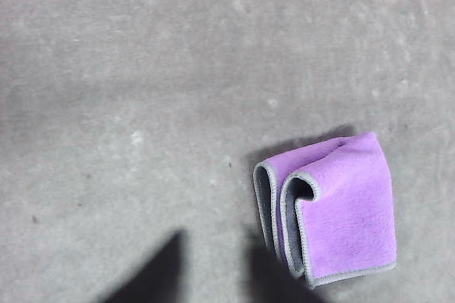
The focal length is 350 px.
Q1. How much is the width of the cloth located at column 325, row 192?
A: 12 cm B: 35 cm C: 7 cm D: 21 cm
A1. A

